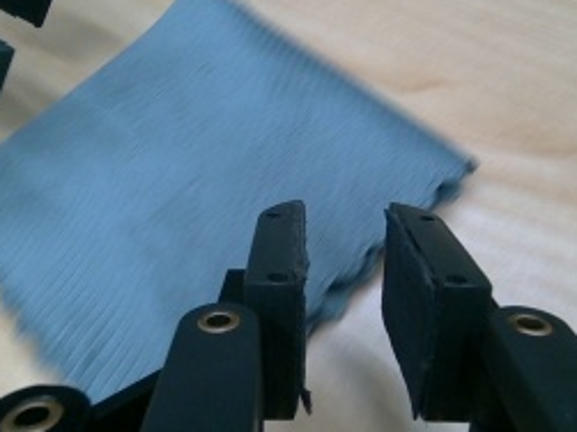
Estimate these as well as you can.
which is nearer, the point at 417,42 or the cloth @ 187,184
the cloth @ 187,184

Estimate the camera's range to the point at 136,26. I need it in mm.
roughly 216 mm

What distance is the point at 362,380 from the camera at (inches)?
roughly 4.7 in

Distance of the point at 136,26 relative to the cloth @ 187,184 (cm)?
roughly 9.6 cm

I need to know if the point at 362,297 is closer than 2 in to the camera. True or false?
false

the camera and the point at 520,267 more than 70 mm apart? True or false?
true

